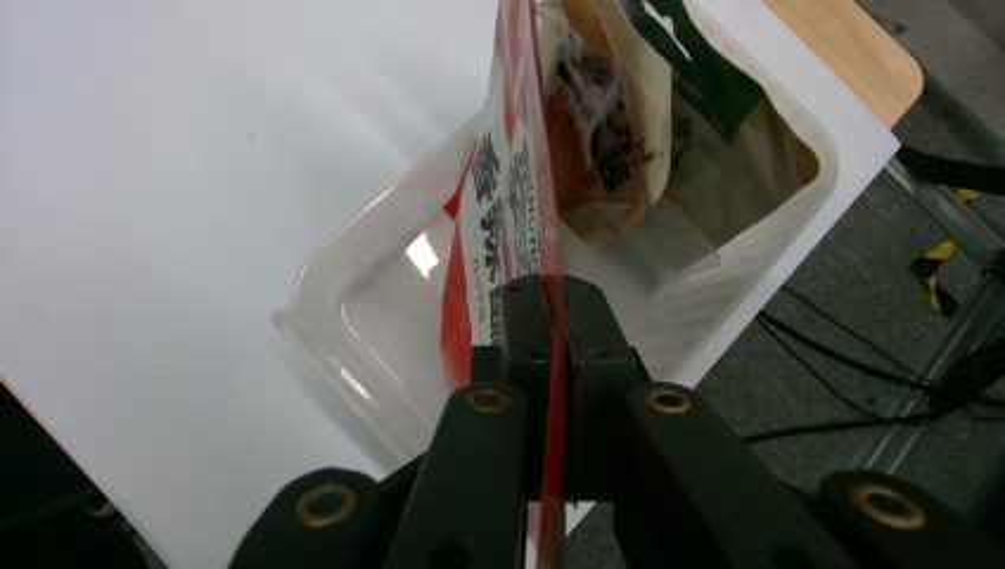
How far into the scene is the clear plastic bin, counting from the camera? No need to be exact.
28 centimetres

